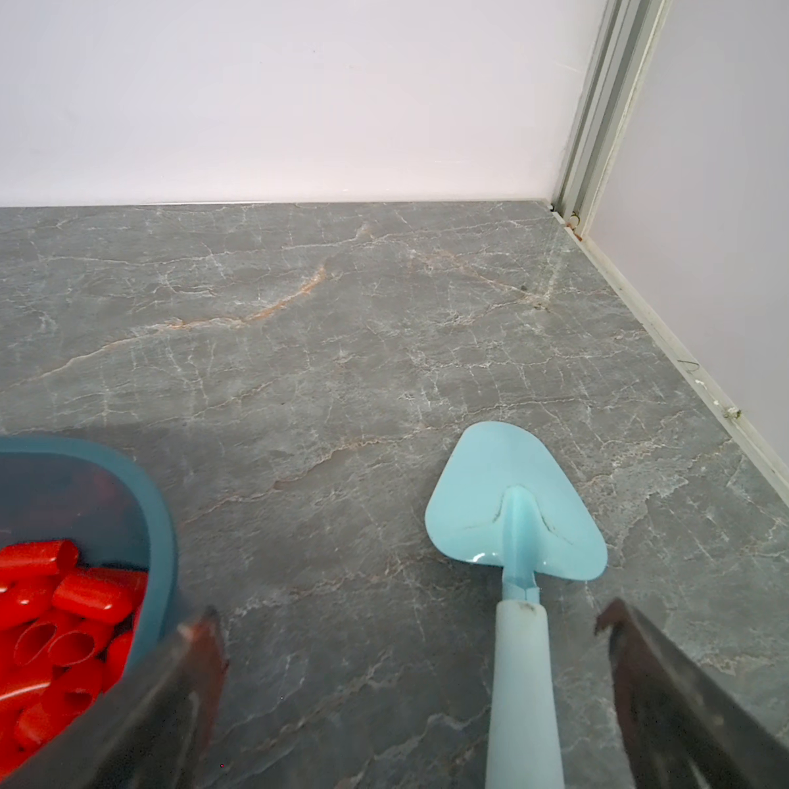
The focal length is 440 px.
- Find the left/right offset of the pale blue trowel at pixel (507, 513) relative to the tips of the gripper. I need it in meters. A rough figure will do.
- 0.04 meters to the right.
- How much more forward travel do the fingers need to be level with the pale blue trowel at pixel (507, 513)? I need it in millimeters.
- Approximately 73 millimeters.
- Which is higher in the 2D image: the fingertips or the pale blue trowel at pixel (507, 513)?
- The pale blue trowel at pixel (507, 513).
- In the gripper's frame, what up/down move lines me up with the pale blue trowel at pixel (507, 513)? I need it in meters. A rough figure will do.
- 0.03 meters down.
